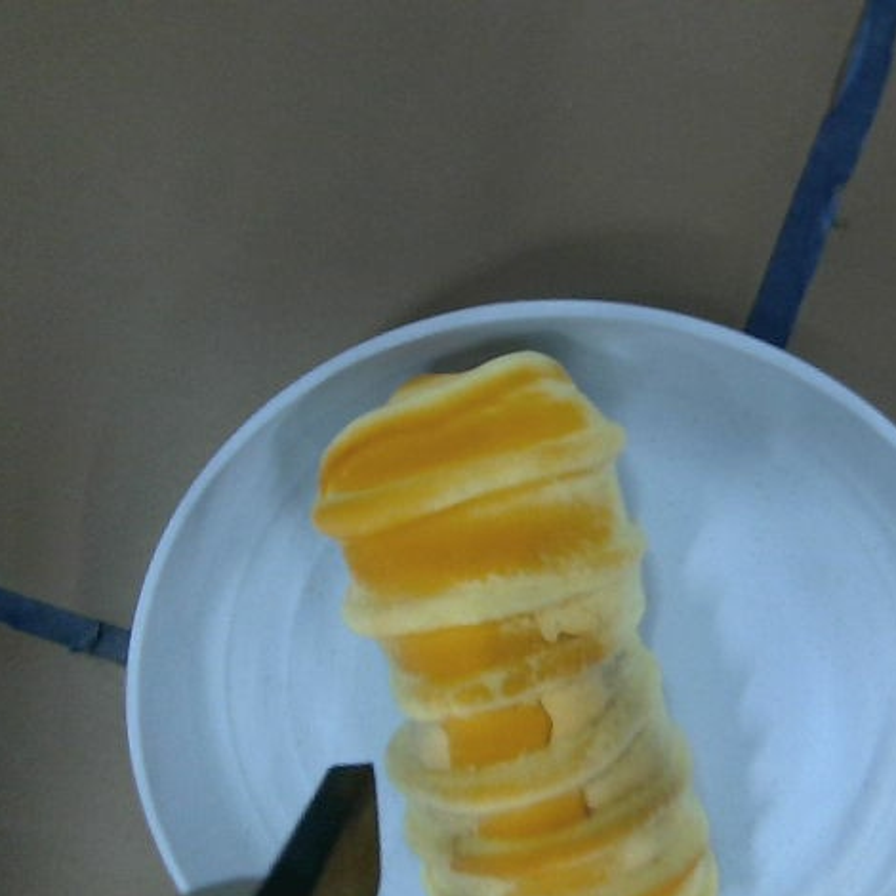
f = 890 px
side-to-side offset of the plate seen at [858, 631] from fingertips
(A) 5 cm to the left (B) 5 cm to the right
B
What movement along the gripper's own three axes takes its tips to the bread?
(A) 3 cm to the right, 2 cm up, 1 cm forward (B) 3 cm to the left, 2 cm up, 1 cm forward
B
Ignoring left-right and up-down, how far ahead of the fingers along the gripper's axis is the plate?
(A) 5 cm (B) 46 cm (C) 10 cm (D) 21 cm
A
